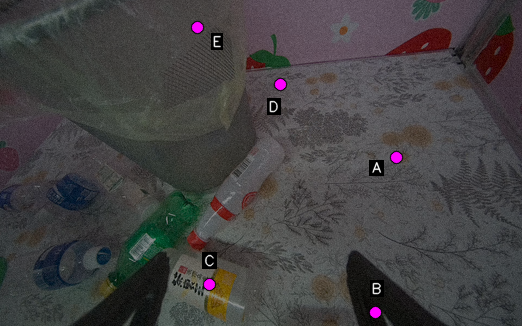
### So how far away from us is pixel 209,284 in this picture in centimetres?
22.1 centimetres

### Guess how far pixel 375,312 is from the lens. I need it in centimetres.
7.8 centimetres

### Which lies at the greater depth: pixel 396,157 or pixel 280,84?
pixel 280,84

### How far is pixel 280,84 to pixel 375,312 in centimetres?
46.6 centimetres

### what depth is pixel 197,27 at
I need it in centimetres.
14.2 centimetres

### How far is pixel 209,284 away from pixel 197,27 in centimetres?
25.1 centimetres

